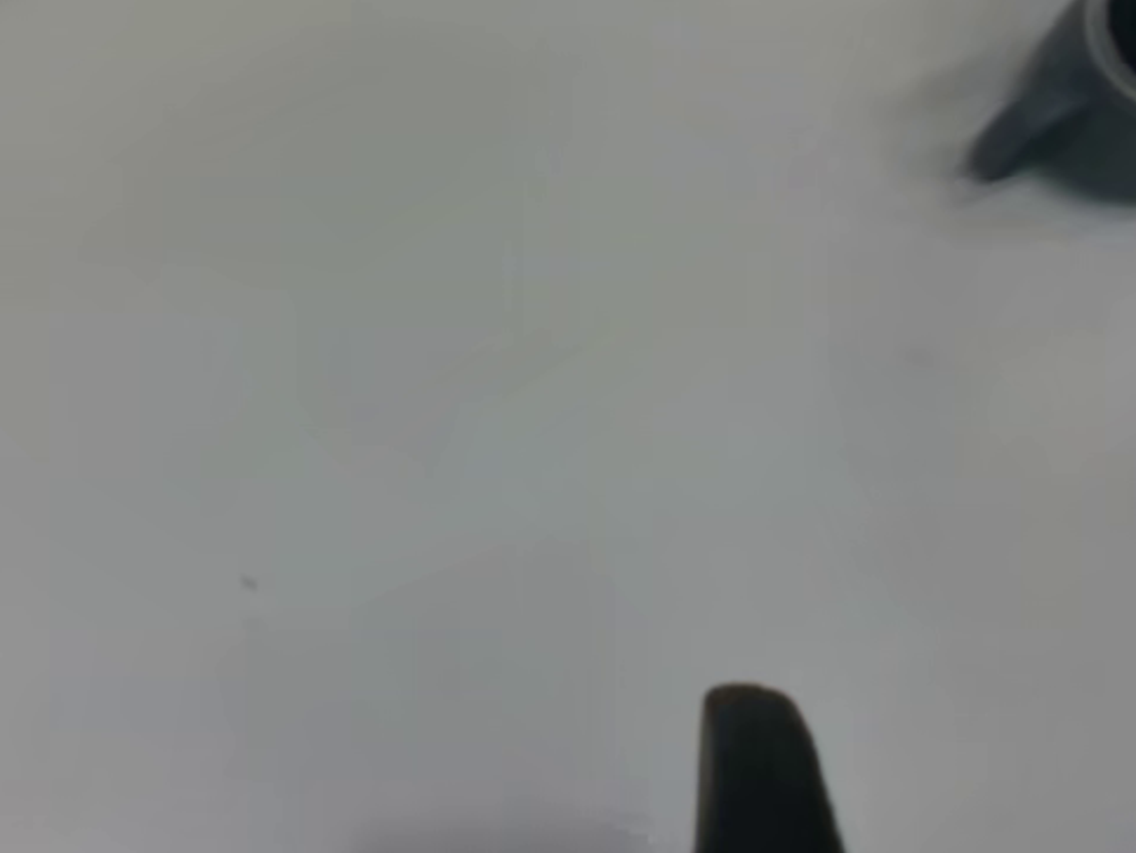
- Quick check: is the handle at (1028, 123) less than 0.01 m wide?
- No
- Should the cup be slid right or left to be centred horizontally, assuming the camera doesn't move?
- Left
- Which horizontal direction should the handle be moved so that it is in the centre of the image, not off to one side?
- Left
